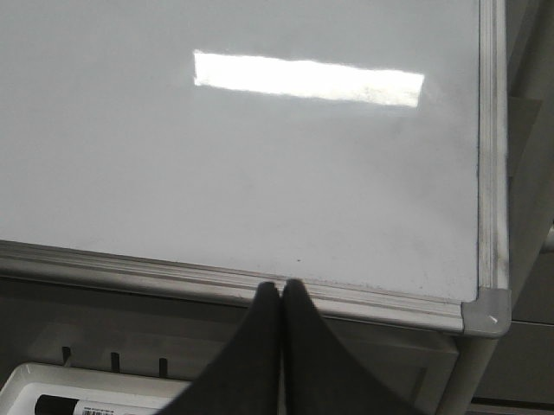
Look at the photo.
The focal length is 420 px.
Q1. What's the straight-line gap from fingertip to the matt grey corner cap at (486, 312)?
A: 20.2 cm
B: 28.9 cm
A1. A

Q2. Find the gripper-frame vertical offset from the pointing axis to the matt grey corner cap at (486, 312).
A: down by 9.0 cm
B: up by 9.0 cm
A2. A

